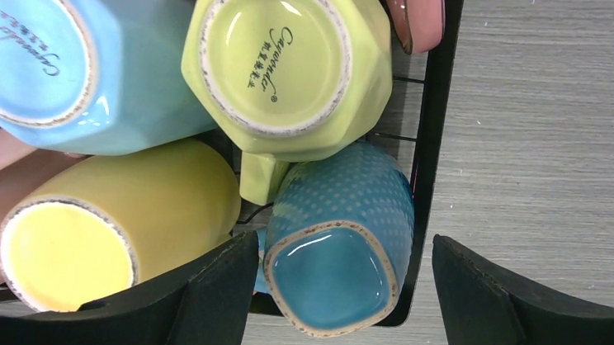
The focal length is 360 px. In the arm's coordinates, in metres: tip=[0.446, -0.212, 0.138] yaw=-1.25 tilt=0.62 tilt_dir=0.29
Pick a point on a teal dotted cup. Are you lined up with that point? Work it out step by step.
Teal dotted cup: at (347, 207)
Going straight down, the gripper lands at: (343, 243)
Error right in the picture ≈ 0.001 m
Error up in the picture ≈ 0.015 m
Picture right, in the arm's axes = (cos(yaw), sin(yaw)) = (cos(-1.25), sin(-1.25)) = (0.315, -0.949)
Picture up, in the arm's axes = (-sin(yaw), cos(yaw)) = (0.949, 0.315)
Move = error right × picture right + error up × picture up = 0.001 × (0.315, -0.949) + 0.015 × (0.949, 0.315) = (0.015, 0.004) m
Target = tip + move = (0.446, -0.212) + (0.015, 0.004) = (0.461, -0.208) m
Length of the move = √(0.015² + 0.004²) = 0.016 m
Lined up (within 0.02 m)? 0.016 < 0.02, so yes
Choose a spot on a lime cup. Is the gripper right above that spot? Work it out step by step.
Lime cup: at (290, 67)
Going straight down, the gripper lands at: (343, 243)
Error right in the picture ≈ -0.017 m
Error up in the picture ≈ 0.067 m
Picture right, in the arm's axes = (cos(yaw), sin(yaw)) = (cos(-1.25), sin(-1.25)) = (0.315, -0.949)
Picture up, in the arm's axes = (-sin(yaw), cos(yaw)) = (0.949, 0.315)
Move = error right × picture right + error up × picture up = -0.017 × (0.315, -0.949) + 0.067 × (0.949, 0.315) = (0.058, 0.037) m
Target = tip + move = (0.446, -0.212) + (0.058, 0.037) = (0.504, -0.175) m
Length of the move = √(0.058² + 0.037²) = 0.069 m
Lined up (within 0.02 m)? 0.069 ≥ 0.02, so no
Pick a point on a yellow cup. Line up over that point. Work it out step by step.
Yellow cup: at (141, 215)
Going straight down, the gripper lands at: (343, 243)
Error right in the picture ≈ -0.085 m
Error up in the picture ≈ 0.011 m
Picture right, in the arm's axes = (cos(yaw), sin(yaw)) = (cos(-1.25), sin(-1.25)) = (0.315, -0.949)
Picture up, in the arm's axes = (-sin(yaw), cos(yaw)) = (0.949, 0.315)
Move = error right × picture right + error up × picture up = -0.085 × (0.315, -0.949) + 0.011 × (0.949, 0.315) = (-0.016, 0.084) m
Target = tip + move = (0.446, -0.212) + (-0.016, 0.084) = (0.430, -0.128) m
Length of the move = √((-0.016)² + 0.084²) = 0.086 m
Already lined up (within 0.02 m)? 0.086 ≥ 0.02, so no
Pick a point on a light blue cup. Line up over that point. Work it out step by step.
Light blue cup: at (107, 82)
Going straight down, the gripper lands at: (343, 243)
Error right in the picture ≈ -0.078 m
Error up in the picture ≈ 0.062 m
Picture right, in the arm's axes = (cos(yaw), sin(yaw)) = (cos(-1.25), sin(-1.25)) = (0.315, -0.949)
Picture up, in the arm's axes = (-sin(yaw), cos(yaw)) = (0.949, 0.315)
Move = error right × picture right + error up × picture up = -0.078 × (0.315, -0.949) + 0.062 × (0.949, 0.315) = (0.034, 0.094) m
Target = tip + move = (0.446, -0.212) + (0.034, 0.094) = (0.480, -0.118) m
Length of the move = √(0.034² + 0.094²) = 0.100 m
Already lined up (within 0.02 m)? 0.100 ≥ 0.02, so no
